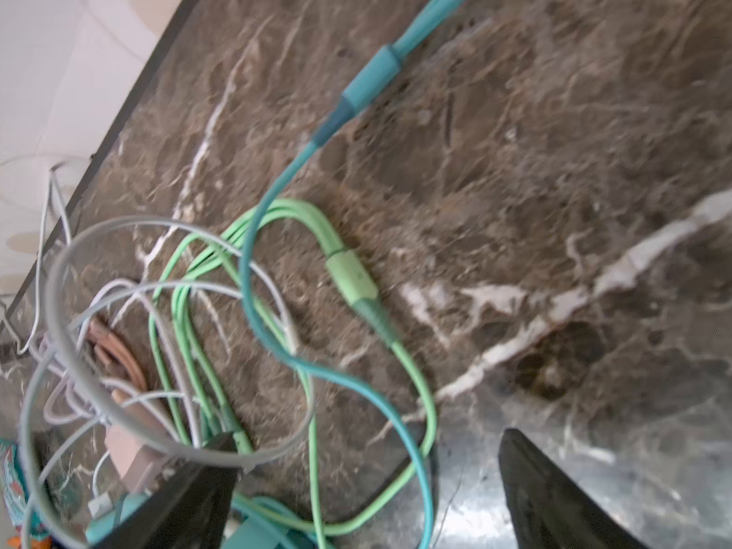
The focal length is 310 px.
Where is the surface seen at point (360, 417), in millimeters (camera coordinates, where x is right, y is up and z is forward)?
(-2, -62, 143)

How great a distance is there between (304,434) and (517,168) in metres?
0.150

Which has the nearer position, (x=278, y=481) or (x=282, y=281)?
(x=282, y=281)

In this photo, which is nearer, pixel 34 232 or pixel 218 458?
pixel 218 458

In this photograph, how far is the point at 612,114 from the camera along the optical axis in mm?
83

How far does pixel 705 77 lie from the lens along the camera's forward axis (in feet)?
0.242

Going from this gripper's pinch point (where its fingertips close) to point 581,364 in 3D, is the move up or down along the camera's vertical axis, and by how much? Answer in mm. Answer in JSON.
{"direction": "up", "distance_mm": 23}

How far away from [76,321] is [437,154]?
0.214 metres

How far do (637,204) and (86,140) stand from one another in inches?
14.39

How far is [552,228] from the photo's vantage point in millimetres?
94

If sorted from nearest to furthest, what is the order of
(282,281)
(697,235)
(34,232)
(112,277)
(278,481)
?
(697,235), (282,281), (278,481), (112,277), (34,232)

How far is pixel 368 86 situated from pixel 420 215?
0.045 meters

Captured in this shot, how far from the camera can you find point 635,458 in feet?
0.303

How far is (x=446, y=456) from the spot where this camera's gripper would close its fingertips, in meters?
0.048

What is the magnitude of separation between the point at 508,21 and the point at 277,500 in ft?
0.777

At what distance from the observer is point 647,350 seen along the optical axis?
3.43 inches

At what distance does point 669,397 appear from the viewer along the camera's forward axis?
0.086 metres

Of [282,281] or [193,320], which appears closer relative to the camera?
[282,281]

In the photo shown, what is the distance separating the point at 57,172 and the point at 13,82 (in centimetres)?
9.7

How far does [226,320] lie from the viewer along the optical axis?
18.3 cm

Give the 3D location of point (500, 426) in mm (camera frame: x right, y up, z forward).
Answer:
(49, -52, 111)

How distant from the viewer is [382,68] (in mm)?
101

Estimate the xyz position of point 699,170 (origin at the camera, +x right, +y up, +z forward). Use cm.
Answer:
(8.5, 2.5, 7.7)

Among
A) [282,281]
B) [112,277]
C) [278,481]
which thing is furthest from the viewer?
[112,277]

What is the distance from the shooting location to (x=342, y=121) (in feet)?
0.365

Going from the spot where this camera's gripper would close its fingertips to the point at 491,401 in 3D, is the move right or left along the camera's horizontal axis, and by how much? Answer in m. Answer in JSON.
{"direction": "right", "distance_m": 0.046}

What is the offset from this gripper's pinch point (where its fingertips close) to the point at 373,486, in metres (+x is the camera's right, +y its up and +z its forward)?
(0.004, -0.044, 0.051)
